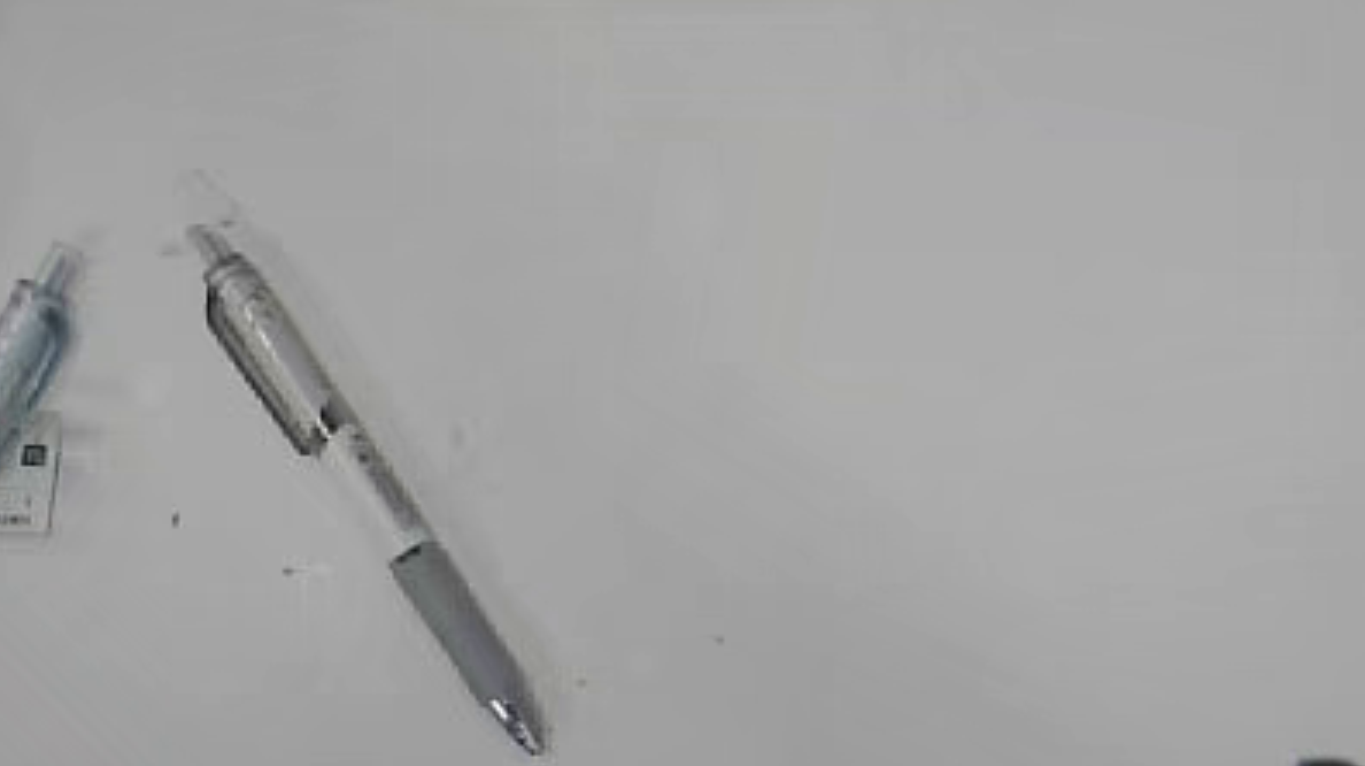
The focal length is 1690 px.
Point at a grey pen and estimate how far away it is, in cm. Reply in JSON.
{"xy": [249, 319], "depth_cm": 40.2}
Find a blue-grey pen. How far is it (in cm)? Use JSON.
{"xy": [12, 374], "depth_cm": 40.6}
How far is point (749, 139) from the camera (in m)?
0.420
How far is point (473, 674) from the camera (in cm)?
39.1
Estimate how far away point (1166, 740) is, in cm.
40.2
